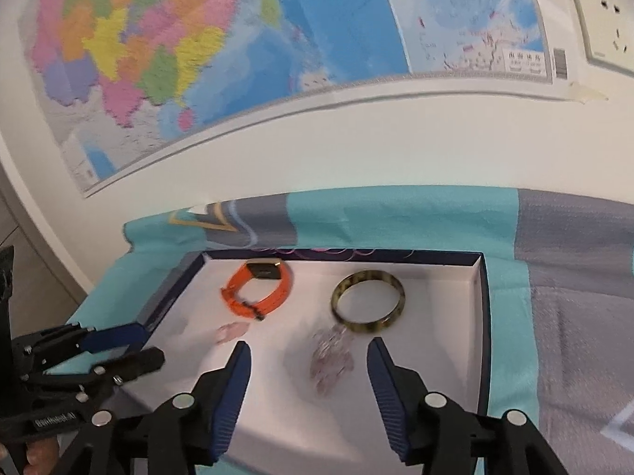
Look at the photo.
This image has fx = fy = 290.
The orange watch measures 6.7 cm across.
